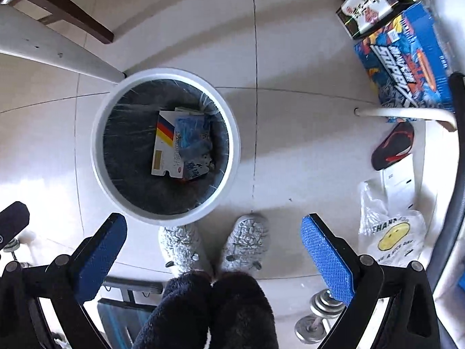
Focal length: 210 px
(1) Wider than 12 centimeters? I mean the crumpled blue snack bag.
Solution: nope
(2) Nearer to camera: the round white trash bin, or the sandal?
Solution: the round white trash bin
